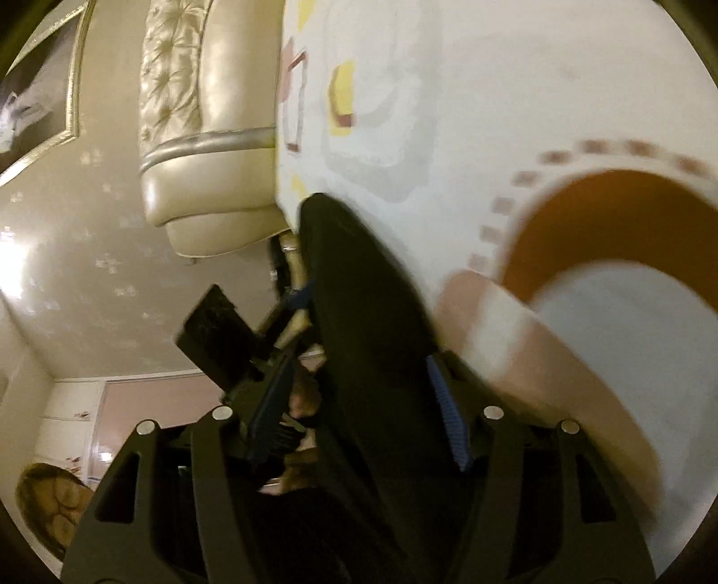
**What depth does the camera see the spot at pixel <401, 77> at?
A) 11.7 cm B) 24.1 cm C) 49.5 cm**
A

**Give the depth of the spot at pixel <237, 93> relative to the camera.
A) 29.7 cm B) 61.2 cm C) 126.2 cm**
B

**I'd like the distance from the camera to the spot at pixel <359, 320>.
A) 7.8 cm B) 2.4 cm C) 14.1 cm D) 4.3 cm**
C

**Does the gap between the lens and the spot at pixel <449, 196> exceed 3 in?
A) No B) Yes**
B

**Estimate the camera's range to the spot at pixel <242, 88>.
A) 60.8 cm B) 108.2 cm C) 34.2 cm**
A

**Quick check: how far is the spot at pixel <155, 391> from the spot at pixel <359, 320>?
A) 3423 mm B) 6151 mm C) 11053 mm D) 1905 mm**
D

